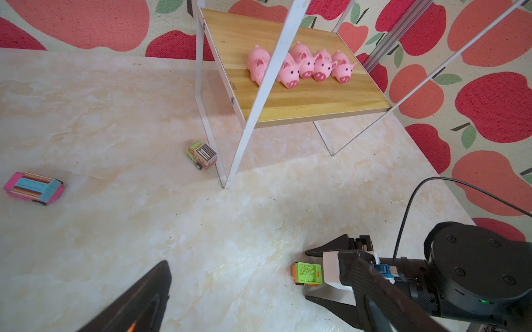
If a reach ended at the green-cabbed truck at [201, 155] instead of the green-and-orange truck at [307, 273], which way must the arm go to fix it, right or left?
Right
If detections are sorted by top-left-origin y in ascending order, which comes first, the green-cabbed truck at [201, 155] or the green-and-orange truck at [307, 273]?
The green-cabbed truck
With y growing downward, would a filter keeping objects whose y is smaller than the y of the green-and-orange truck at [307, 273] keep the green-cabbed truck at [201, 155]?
Yes
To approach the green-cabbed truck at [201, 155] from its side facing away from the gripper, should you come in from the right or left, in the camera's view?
Left
